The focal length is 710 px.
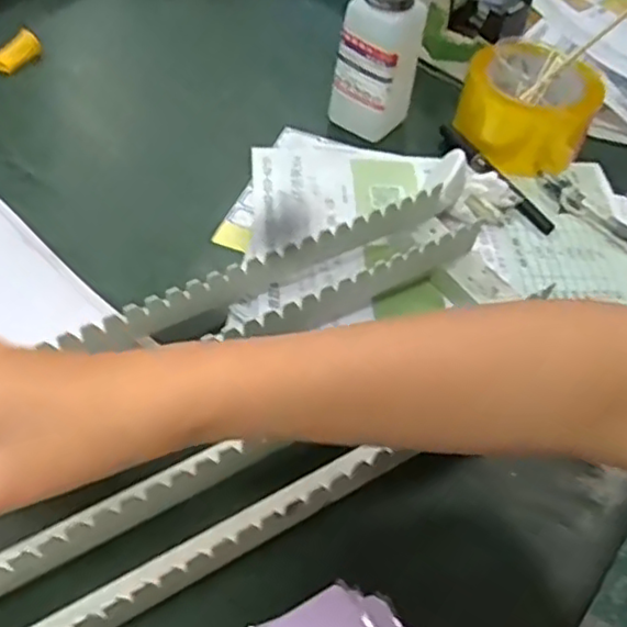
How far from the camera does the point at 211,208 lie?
21.56 inches

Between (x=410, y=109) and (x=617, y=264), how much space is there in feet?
0.714

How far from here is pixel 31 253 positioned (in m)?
0.471

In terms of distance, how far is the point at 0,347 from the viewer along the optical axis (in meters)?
0.283

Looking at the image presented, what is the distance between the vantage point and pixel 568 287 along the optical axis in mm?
527

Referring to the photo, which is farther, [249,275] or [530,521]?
[249,275]

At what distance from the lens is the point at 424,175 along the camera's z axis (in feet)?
1.945

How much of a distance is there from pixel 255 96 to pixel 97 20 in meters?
0.190

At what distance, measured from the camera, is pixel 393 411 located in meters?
0.308

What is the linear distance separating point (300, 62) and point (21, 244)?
0.334 metres

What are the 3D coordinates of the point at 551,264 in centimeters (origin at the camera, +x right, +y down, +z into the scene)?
(17.7, -3.5, 54.1)

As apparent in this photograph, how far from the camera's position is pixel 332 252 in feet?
1.614

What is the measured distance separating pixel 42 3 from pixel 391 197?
16.54 inches

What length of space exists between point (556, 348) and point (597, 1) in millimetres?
615

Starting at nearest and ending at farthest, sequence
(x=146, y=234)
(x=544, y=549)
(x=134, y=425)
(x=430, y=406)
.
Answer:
(x=134, y=425) → (x=430, y=406) → (x=544, y=549) → (x=146, y=234)

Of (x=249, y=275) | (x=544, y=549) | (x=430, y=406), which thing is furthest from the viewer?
(x=249, y=275)

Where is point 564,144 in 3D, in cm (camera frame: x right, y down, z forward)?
(20.8, -13.7, 61.3)

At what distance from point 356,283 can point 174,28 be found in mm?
406

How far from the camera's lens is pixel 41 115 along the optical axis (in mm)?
601

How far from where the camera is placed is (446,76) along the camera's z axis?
67.4 centimetres

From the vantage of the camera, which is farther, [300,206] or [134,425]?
[300,206]

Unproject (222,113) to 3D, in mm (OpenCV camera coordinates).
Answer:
(-79, -169, 629)

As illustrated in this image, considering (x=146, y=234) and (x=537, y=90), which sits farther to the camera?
(x=537, y=90)
